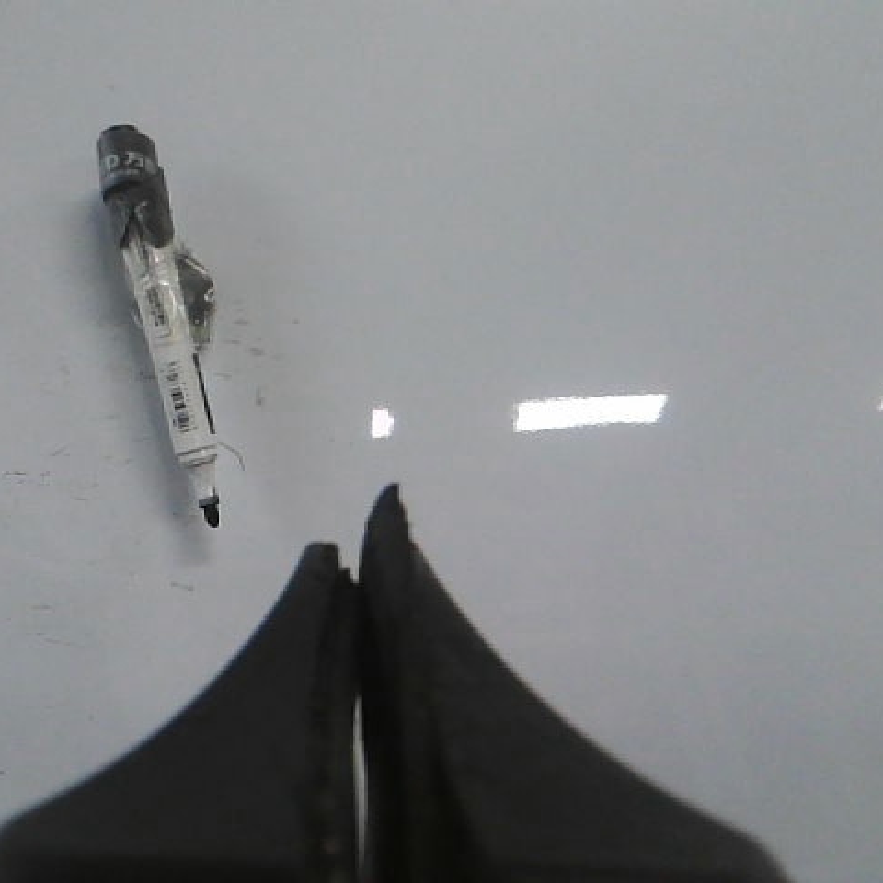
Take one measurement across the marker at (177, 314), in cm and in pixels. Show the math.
True span ≈ 11.4 cm
Opposite edges: (126, 126), (216, 454)
Span in pixels = √((216 - 126)² + (454 - 126)²) = 340 px
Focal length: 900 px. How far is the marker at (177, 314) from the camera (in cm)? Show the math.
Depth = focal length · true span / span in pixels = 900 · 11.4 / 340 = 30.2 cm
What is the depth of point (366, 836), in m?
0.106
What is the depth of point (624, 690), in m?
0.322
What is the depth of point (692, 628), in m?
0.325
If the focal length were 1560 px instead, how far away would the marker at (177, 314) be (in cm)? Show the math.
Depth = focal length · true span / span in pixels = 1560 · 11.4 / 340 = 52.3 cm
